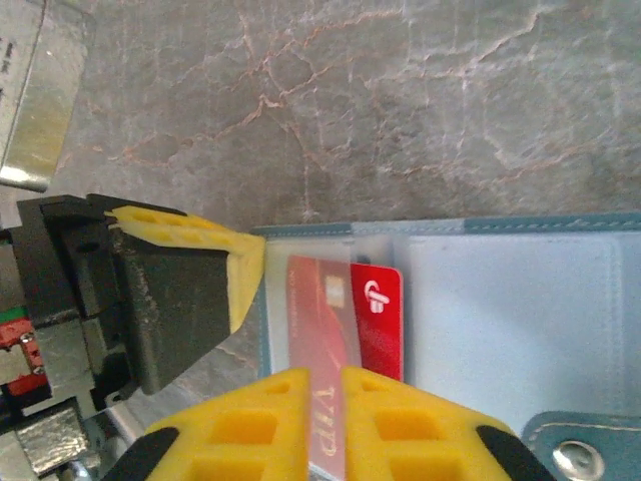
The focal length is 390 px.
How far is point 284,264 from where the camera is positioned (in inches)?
6.43

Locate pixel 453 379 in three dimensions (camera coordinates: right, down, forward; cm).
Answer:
(4.2, 4.6, 12.6)

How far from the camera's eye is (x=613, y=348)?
103 millimetres

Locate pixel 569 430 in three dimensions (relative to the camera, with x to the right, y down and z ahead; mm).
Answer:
(69, 54, 109)

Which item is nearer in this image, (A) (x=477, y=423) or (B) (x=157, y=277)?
(A) (x=477, y=423)

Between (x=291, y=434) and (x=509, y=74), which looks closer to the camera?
(x=291, y=434)

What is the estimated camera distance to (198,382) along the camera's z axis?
0.758 ft

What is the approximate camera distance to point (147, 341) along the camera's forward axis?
0.126m

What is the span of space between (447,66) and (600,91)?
0.042 metres

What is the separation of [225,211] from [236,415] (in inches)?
5.35

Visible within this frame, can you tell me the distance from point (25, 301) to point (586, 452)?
15.0 centimetres

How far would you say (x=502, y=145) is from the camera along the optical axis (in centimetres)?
11.4

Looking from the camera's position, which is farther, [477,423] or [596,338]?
[596,338]

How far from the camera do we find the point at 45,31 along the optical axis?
0.091m

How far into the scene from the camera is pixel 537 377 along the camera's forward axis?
113mm

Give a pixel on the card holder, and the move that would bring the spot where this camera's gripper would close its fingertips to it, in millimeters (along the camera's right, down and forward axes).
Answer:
(521,291), offset (56, -20, 19)

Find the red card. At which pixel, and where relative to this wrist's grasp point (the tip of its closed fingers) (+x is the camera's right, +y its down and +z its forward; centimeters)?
[379, 301], offset (1.8, -1.4, 3.6)

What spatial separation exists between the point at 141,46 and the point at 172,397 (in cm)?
21.5

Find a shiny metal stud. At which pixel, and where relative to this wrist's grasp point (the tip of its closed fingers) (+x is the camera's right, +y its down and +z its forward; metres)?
(573, 456), offset (0.069, 0.026, 0.015)

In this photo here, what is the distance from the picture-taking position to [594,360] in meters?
0.106
